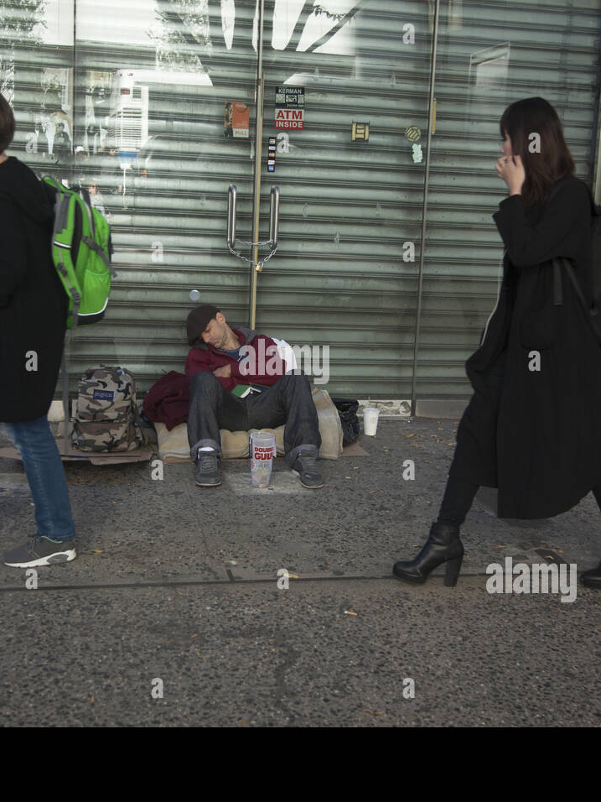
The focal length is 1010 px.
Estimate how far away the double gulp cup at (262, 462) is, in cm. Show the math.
Opposite edges: (262, 429), (262, 488)
True size ≈ 31.0 cm
Apparent size = 488 - 429 = 59 px
Distance = focal length · true size / apparent size = 1010 · 31.0 / 59 = 530.7 cm
